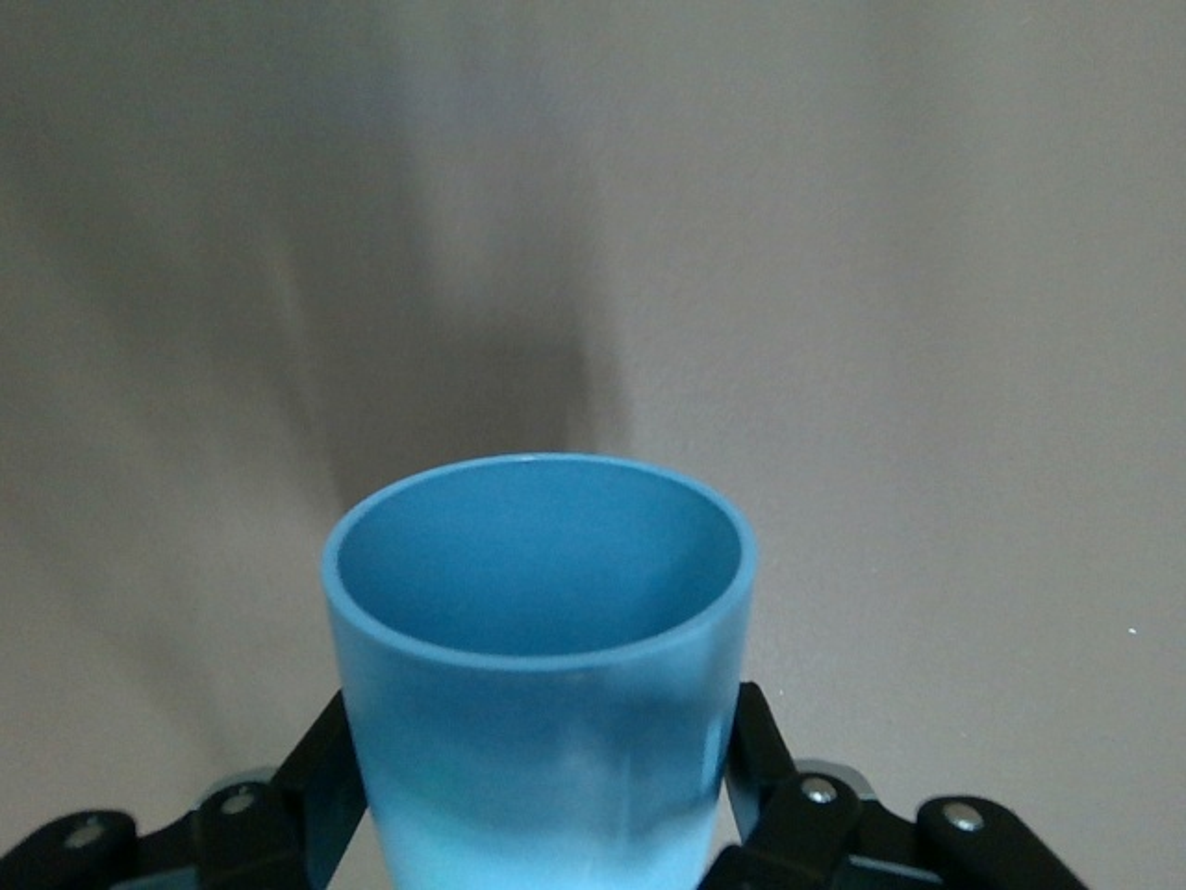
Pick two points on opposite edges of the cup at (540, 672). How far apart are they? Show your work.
True span: about 6.8 cm
Edges: (340, 672), (738, 672)
Apparent span = 738 - 340 = 398 px
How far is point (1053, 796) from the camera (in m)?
0.271
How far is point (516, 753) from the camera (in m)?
0.108
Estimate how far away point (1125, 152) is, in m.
0.232
